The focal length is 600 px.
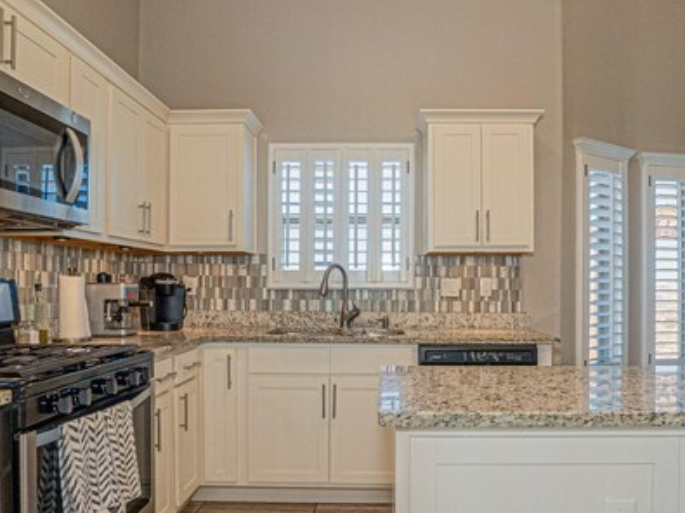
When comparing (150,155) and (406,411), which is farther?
(150,155)

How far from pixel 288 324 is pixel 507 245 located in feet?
4.94

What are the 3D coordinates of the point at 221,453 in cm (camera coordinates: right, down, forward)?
(-67, 110, 336)

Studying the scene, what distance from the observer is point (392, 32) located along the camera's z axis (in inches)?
159

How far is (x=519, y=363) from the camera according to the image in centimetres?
309

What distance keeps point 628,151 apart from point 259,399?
318 centimetres

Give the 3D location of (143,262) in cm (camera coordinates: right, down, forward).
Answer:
(-130, 5, 410)

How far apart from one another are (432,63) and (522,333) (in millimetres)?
1867

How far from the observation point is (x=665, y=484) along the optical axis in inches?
51.6

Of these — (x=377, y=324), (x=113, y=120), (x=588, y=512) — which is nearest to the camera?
(x=588, y=512)

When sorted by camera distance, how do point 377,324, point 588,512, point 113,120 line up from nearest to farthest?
point 588,512 → point 113,120 → point 377,324

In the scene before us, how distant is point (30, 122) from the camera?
226 centimetres

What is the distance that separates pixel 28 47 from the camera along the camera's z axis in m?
2.40

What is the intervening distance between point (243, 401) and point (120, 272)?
1232mm

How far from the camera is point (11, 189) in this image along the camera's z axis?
7.02ft

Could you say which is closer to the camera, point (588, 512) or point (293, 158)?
point (588, 512)

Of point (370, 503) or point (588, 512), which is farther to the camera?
point (370, 503)

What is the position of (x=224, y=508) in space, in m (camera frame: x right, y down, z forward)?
(-0.65, 1.40, 3.31)

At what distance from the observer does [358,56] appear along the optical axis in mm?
4058

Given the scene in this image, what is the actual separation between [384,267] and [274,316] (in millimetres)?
790

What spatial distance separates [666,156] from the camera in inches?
176

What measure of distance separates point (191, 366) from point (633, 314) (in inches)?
125

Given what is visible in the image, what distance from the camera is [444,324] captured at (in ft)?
12.8
